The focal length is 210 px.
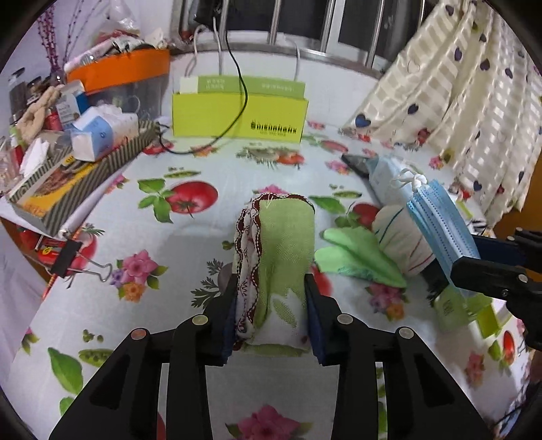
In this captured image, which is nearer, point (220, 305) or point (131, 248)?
point (220, 305)

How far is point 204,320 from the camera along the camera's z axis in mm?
75

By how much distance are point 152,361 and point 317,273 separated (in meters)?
0.159

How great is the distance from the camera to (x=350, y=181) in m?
0.326

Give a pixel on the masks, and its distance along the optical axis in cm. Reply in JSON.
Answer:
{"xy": [437, 220], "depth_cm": 10.0}

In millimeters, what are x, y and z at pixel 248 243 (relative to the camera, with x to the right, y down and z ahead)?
(-12, 9, 119)

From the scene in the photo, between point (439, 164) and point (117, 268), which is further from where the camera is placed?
point (439, 164)

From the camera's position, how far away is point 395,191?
24.3cm

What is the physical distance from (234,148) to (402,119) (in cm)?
50.2

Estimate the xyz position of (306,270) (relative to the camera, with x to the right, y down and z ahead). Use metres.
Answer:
(0.020, 0.024, 0.112)

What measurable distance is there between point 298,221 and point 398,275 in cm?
14.0

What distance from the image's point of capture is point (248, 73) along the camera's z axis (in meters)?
0.450

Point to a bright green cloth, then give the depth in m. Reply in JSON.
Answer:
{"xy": [359, 254], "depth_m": 0.201}

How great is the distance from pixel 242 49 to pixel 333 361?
635 millimetres

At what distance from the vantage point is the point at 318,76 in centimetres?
44.9

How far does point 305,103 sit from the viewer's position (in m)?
0.350

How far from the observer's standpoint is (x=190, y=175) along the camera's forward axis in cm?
27.7

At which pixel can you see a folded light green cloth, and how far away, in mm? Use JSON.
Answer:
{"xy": [285, 237], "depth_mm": 124}

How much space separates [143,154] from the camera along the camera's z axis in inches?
12.24

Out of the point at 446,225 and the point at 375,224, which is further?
the point at 375,224

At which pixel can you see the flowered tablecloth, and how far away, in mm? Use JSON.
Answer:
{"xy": [190, 237], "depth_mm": 201}
